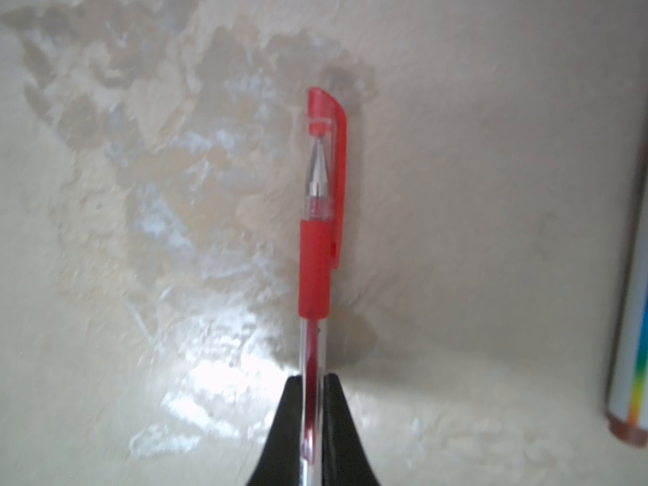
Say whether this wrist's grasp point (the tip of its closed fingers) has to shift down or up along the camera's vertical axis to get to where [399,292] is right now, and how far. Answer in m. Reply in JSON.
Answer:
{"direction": "up", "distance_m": 0.033}

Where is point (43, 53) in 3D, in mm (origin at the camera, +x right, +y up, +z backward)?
(-103, 65, -95)

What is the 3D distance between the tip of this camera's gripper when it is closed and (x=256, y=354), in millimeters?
27

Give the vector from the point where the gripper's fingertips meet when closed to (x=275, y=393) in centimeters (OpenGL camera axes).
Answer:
(-1.5, -0.6, -1.3)

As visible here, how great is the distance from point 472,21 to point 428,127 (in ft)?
0.106

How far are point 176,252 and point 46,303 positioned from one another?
0.063m

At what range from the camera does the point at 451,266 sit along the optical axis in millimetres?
99

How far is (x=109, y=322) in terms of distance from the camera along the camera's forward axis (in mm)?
108

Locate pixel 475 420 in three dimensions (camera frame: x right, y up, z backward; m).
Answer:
(0.057, -0.063, -0.107)

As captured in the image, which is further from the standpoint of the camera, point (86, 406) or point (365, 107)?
point (86, 406)

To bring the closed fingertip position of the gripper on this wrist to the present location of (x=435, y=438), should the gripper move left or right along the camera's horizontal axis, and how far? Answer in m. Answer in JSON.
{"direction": "right", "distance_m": 0.047}

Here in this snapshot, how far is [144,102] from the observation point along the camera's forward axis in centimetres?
9.5

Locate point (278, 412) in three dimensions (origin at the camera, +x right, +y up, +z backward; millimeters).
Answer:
(-13, -44, -76)

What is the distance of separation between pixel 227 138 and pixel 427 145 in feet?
0.229

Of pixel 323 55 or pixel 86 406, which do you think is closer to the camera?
pixel 323 55

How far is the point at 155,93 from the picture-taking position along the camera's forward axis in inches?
3.73

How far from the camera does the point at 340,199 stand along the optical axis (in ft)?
0.313

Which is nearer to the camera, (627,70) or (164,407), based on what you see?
(627,70)

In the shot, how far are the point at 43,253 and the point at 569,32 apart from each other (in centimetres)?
20.2

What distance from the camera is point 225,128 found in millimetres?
95

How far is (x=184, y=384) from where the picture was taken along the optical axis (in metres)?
0.110

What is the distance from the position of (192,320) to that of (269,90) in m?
0.086

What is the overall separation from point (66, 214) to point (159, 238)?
3.9cm

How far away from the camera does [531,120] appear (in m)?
0.092

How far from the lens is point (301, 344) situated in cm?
10.3
